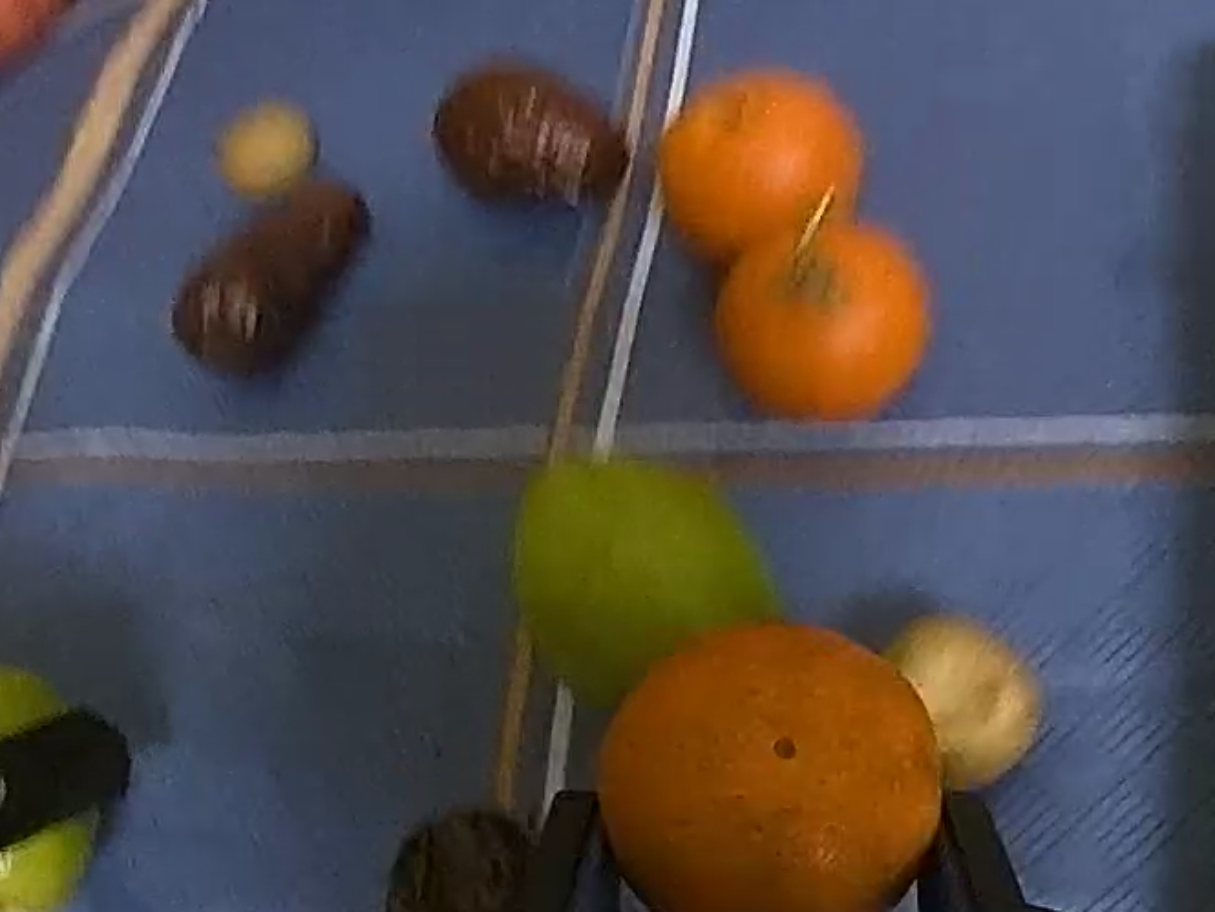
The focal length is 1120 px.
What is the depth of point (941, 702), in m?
0.153
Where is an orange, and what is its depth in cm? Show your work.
Location: (766, 768)
Opposite edges: (598, 790), (941, 790)
Span in the image = 941 - 598 = 343 px
Physical span ≈ 3.5 cm
Distance = focal length × physical span / span in the image = 1120 × 3.5 / 343 = 11.4 cm
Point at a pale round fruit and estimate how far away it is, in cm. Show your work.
Location: (980, 695)
Opposite edges: (938, 615), (1009, 769)
Span in the image = √((1009 - 938)² + (769 - 615)²) = 170 px
Physical span ≈ 2.5 cm
Distance = focal length × physical span / span in the image = 1120 × 2.5 / 170 = 16.5 cm
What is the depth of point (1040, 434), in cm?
18.4
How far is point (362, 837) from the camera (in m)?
0.193
